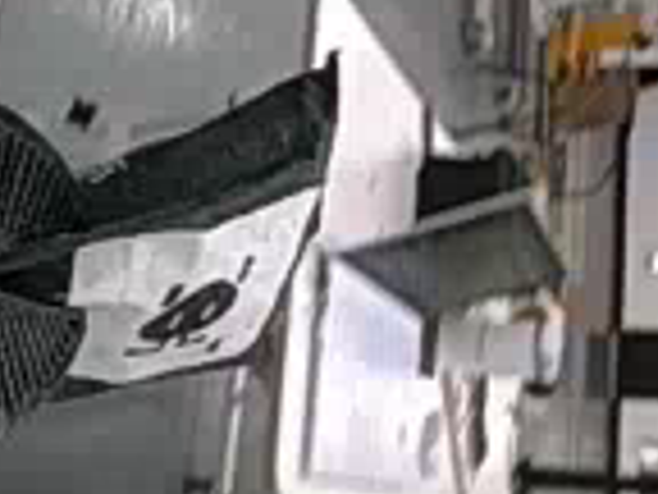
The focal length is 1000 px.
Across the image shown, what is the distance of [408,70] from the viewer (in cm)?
376.9

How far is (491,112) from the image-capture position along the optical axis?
16.344ft

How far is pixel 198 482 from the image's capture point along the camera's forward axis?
2259 millimetres

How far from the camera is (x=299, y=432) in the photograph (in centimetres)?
104.0

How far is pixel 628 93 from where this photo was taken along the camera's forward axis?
14.962ft

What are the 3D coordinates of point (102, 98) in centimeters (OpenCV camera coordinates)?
(-43.1, -28.5, 194.9)

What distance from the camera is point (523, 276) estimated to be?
1312 millimetres

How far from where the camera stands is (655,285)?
8124 millimetres

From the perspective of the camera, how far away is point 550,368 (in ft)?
4.824

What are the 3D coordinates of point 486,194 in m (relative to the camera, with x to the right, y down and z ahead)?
(0.228, -0.075, 1.414)

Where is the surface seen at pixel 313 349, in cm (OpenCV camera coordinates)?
(-1.5, 11.1, 107.2)

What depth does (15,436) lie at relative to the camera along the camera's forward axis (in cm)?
169.3
